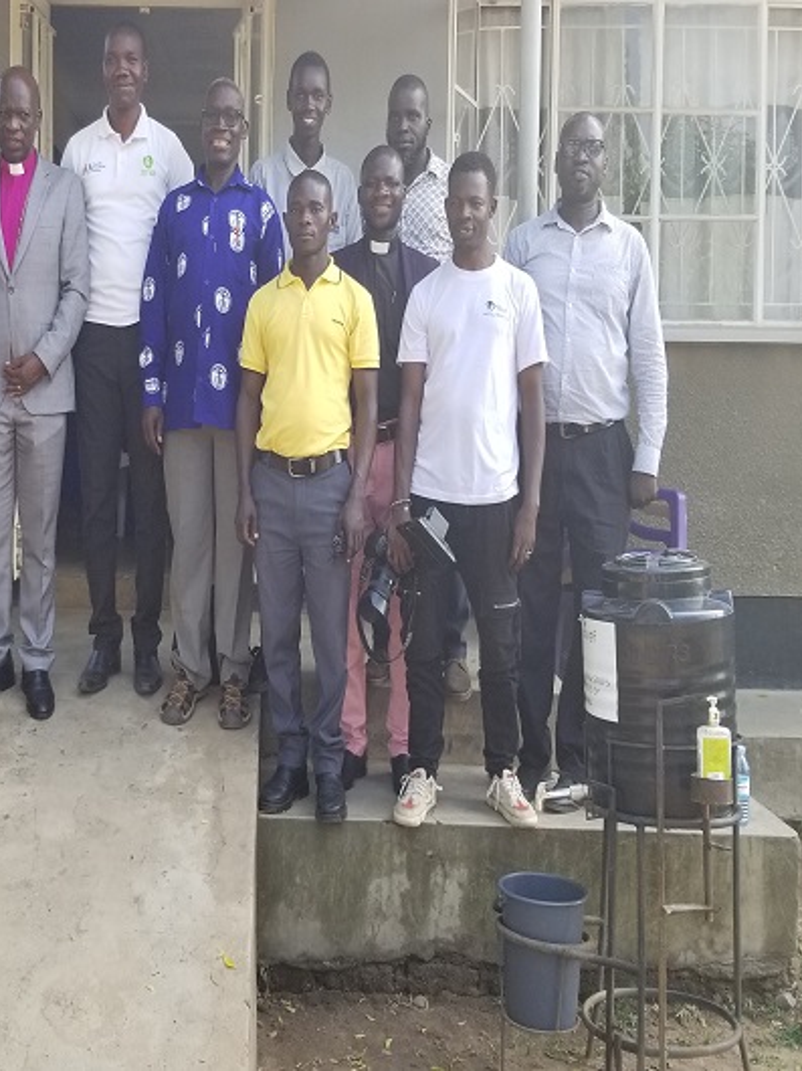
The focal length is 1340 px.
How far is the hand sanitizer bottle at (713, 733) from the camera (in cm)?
331.2
